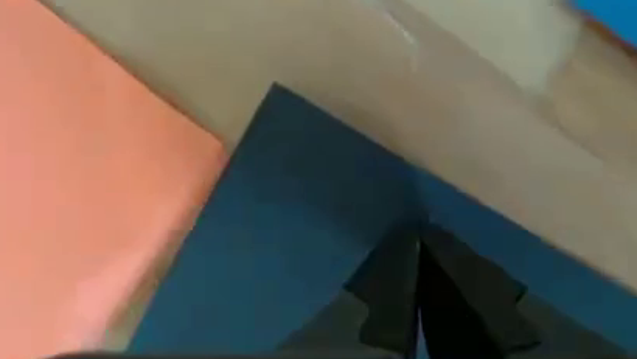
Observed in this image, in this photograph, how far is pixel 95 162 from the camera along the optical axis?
109 millimetres

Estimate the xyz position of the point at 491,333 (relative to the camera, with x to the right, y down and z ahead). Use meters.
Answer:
(0.022, 0.019, 0.061)

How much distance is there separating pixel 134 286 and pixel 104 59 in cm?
4.7

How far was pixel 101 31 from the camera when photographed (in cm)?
10.6

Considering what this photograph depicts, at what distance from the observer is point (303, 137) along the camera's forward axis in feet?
0.33

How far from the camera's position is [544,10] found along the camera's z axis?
94 millimetres

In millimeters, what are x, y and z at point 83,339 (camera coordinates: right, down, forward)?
(-50, 34, 116)

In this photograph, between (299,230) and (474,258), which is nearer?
(474,258)

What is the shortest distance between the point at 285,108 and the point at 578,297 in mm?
72

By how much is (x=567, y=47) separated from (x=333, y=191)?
0.181 feet

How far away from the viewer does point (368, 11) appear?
0.10 meters

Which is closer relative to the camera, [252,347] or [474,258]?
[474,258]

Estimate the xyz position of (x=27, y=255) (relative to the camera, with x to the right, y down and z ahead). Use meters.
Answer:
(-0.061, 0.016, 0.114)

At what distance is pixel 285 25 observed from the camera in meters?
0.10

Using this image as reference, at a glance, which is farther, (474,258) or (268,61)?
(268,61)

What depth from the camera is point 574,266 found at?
100 millimetres

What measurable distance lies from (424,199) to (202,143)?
0.05 metres

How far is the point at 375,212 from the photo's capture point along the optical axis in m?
0.10

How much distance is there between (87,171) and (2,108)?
0.071 ft

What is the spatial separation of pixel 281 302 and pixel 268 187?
0.03m

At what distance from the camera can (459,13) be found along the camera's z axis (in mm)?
96
